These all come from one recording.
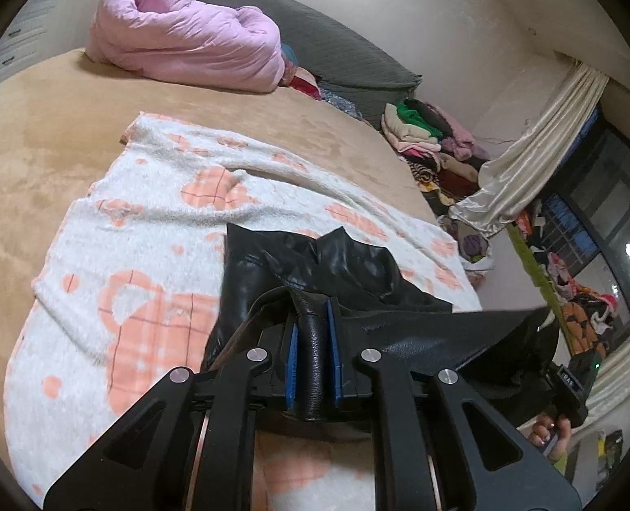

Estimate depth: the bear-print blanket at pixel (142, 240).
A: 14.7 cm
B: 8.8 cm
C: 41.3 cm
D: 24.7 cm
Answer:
D
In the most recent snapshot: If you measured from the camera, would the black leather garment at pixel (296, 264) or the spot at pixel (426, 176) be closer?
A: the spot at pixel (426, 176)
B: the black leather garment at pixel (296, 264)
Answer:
B
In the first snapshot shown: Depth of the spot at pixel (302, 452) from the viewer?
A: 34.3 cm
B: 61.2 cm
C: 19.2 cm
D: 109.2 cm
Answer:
C
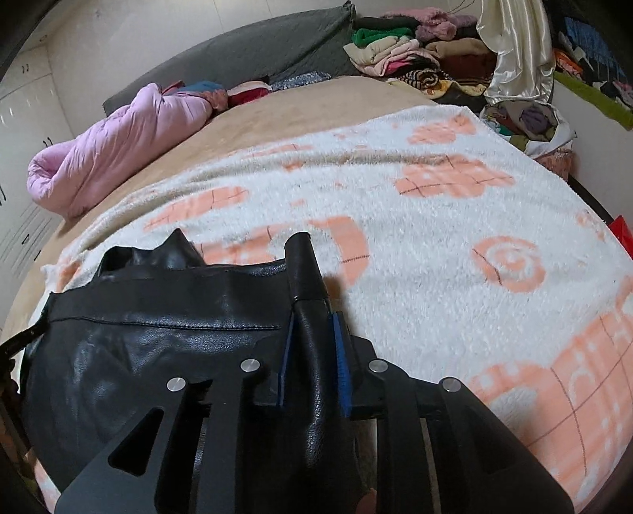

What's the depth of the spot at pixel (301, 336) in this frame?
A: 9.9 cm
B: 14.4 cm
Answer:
A
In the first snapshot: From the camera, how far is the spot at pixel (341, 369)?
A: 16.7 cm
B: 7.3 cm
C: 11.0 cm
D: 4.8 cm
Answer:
B
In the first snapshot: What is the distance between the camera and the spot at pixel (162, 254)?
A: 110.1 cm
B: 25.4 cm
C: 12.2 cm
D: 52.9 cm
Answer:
B
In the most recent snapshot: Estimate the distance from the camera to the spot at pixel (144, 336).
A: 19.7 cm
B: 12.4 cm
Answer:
B
